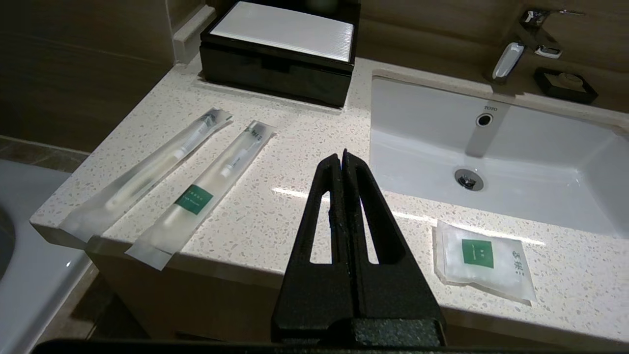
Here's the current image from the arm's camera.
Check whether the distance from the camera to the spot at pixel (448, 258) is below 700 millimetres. Yes
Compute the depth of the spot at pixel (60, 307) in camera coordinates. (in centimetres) Estimated at 47.0 centimetres.
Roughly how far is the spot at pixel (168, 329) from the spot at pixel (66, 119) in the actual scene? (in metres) About 0.455 metres apart.
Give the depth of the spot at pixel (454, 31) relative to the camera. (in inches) 24.1 inches from the camera.
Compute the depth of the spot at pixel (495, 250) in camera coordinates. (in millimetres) 337 millimetres.
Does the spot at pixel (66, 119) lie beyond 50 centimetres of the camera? Yes
